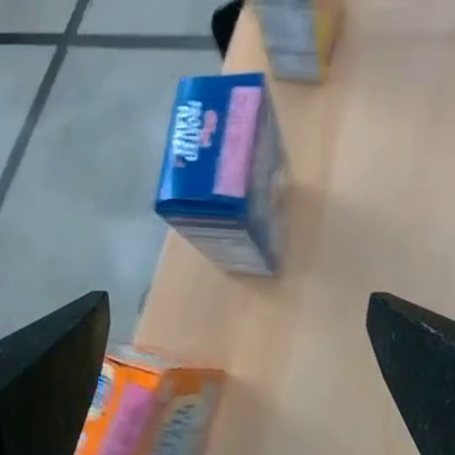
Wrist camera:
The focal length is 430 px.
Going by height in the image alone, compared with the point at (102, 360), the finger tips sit higher.
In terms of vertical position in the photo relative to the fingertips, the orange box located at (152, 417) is further down.
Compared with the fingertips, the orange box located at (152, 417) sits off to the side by 3.1 centimeters to the left.
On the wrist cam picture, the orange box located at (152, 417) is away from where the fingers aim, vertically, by 6.7 centimeters down.
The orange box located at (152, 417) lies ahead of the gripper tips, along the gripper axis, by 3.5 centimeters.
